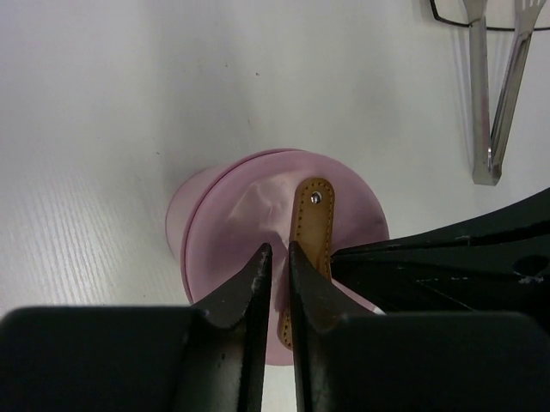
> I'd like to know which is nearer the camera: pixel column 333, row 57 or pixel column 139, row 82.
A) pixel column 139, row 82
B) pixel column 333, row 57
A)
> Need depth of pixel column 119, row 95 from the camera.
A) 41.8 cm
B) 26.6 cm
B)
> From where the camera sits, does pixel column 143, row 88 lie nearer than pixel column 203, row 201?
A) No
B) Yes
A)
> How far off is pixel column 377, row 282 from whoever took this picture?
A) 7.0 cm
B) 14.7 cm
B)
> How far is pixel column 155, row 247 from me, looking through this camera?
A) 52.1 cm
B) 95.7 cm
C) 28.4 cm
C)
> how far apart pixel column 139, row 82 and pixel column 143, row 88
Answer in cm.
0.5 cm
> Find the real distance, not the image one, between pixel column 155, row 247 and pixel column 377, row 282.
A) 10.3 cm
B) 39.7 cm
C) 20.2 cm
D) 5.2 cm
C)
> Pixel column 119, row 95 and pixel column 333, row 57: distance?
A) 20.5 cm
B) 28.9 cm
A)
